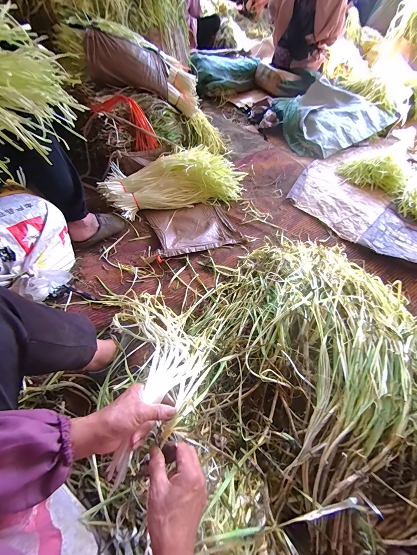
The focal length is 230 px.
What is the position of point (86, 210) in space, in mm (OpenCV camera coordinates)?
(-443, -244, 823)

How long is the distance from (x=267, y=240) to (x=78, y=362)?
796 millimetres

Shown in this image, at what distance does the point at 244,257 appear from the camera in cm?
89.3

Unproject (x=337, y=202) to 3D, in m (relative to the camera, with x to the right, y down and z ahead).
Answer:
(0.637, -0.368, 1.119)

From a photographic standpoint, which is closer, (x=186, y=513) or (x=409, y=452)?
(x=186, y=513)

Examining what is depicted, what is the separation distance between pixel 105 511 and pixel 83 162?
1303 millimetres

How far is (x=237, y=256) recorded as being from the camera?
2.960 ft

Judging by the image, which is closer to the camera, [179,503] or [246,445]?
[179,503]

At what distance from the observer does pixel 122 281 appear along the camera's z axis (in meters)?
0.802

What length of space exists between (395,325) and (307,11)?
7.507 ft

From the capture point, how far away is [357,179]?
1.250 m

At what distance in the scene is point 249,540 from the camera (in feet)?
1.320

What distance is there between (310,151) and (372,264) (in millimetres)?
893

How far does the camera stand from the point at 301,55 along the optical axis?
5.866ft

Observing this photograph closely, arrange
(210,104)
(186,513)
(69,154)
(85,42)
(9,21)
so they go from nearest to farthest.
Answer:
(186,513), (9,21), (85,42), (69,154), (210,104)

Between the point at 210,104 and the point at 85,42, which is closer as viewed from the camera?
the point at 85,42

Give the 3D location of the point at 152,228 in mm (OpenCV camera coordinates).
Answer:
(-232, -204, 946)

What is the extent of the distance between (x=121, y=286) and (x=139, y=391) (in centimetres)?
51.8

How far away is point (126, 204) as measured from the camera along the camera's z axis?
3.071ft

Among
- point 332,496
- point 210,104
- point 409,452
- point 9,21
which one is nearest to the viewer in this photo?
point 332,496

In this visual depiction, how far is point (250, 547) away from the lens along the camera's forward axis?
40.2 centimetres

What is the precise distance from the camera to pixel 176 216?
997 millimetres

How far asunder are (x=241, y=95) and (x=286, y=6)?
2.025ft
